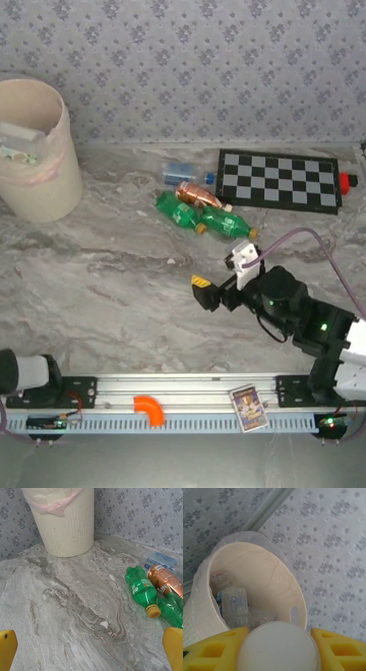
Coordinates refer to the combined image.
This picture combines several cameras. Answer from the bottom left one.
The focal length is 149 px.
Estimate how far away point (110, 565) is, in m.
0.547
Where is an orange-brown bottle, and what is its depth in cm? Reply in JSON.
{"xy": [164, 581], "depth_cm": 39.2}
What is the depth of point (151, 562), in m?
0.472
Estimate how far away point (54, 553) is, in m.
0.615
